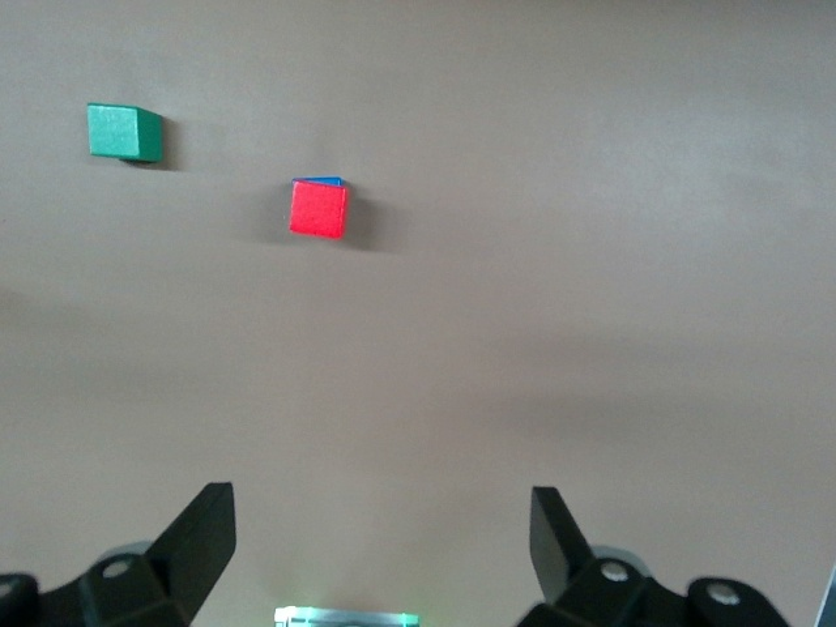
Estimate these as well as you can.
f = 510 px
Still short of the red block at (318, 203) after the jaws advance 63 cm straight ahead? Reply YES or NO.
NO
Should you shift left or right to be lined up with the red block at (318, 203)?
Left, that's it.
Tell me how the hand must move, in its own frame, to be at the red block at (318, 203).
You'd move 8.5 cm to the left, 12.9 cm up and 33.8 cm forward.
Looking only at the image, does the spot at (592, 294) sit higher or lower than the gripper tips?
In the image, the spot at (592, 294) appears higher than the gripper tips.
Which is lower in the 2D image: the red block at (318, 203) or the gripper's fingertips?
In the 2D image, the gripper's fingertips appear lower than the red block at (318, 203).
